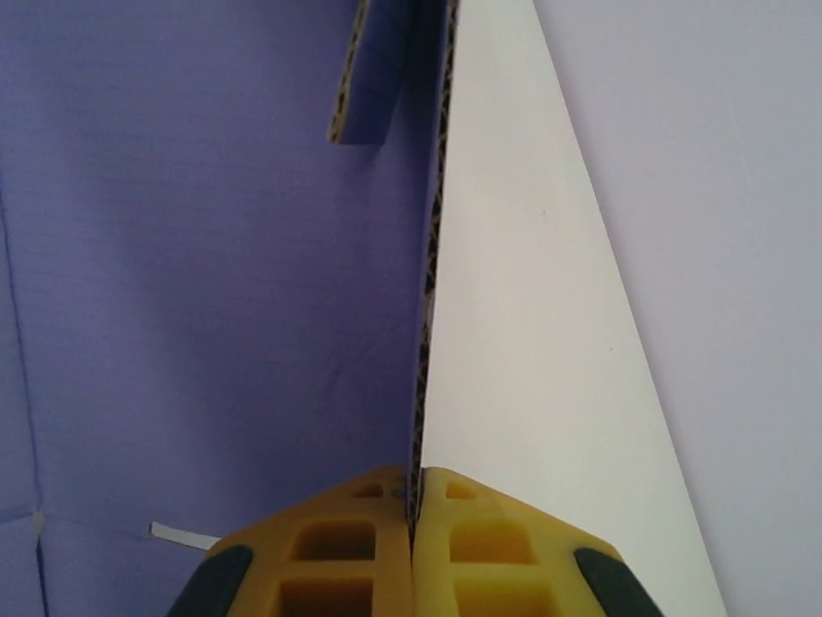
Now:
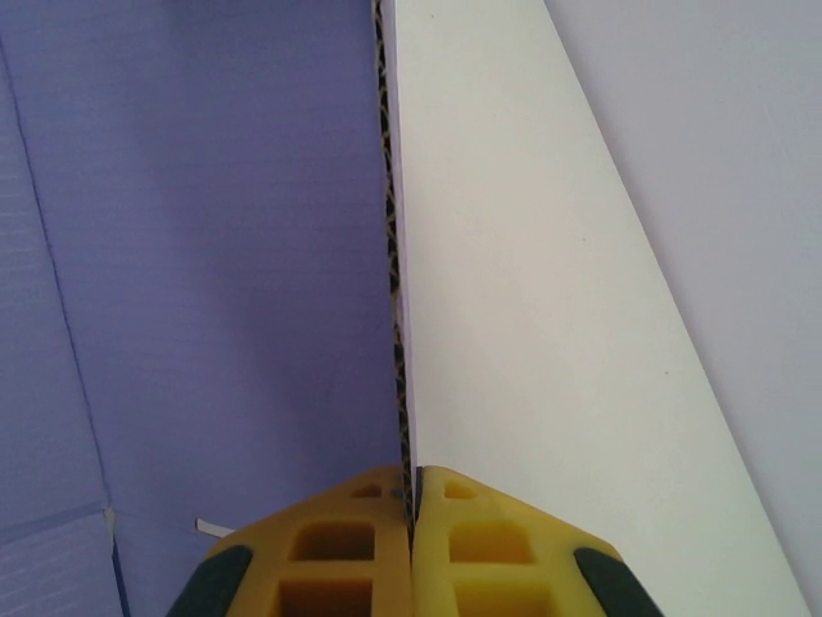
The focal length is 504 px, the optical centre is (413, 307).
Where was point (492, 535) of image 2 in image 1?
on the gripper
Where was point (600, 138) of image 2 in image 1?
[566, 104]
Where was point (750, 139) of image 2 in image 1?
[712, 120]
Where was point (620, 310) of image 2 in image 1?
[575, 281]
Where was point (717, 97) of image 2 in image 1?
[685, 73]
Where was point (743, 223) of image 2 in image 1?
[695, 203]
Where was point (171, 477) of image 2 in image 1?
[107, 454]
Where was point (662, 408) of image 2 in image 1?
[605, 378]
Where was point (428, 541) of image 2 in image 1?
on the gripper
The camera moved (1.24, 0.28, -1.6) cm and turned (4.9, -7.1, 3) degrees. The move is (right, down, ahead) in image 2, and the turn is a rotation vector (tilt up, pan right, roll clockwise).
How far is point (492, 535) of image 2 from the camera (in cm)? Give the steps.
Match in image 1: it moves with the camera, so can't triangulate
Depth ≈ 7.2 cm
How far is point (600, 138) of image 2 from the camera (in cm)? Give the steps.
Match in image 1: (566, 104)
Lens distortion: small
Without the rotation = (566, 104) rotated by (-4.9, 7.1, -3) degrees = (621, 135)
Parallax in x = 621 - 600 = 21 px
Pixels from centre = 621 - 413 = 208 px
Depth = (focal length · move right - pixels from centre · move ahead) / parallax = (504 · 1.24 - 208 · (-1.6)) / 21 = (624.96 - (-332.8)) / 21 = 957.76 / 21 = 45.6 cm
